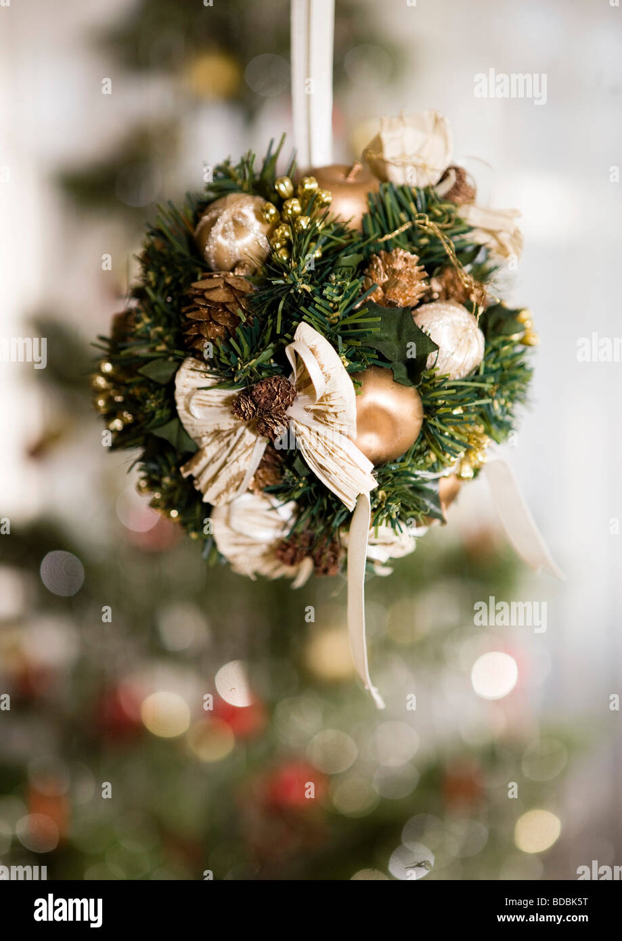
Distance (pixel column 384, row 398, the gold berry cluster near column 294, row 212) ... 3.1 inches
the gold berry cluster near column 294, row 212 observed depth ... 11.5 inches
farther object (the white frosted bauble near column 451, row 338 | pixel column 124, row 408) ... Pixel column 124, row 408
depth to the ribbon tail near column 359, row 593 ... 11.6 inches
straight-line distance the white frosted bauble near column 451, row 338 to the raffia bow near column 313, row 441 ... 2.7 inches
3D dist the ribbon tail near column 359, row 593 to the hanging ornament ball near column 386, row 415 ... 2.6 inches
